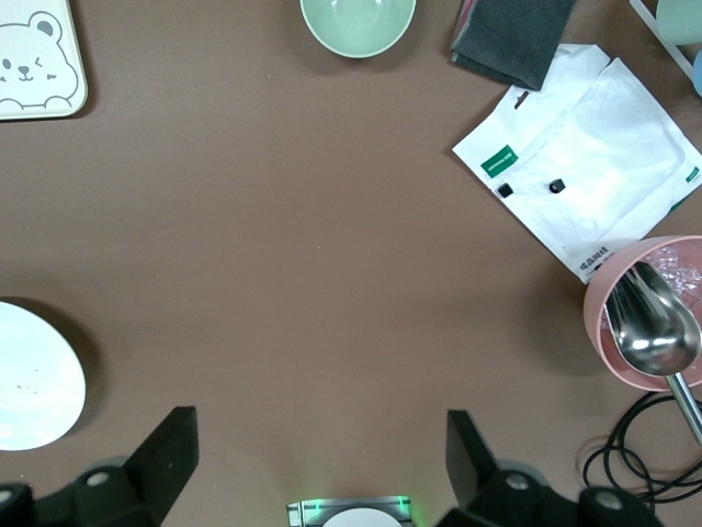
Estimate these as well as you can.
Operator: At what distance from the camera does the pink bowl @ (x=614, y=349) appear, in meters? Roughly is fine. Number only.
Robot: 0.53
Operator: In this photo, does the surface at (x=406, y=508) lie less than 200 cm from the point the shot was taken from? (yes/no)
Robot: yes
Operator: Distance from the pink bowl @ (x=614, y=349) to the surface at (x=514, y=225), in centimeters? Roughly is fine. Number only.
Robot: 20
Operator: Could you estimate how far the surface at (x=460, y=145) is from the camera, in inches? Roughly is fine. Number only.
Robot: 20
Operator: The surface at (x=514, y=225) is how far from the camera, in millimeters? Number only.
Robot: 555
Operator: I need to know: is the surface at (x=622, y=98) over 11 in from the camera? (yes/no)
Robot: yes
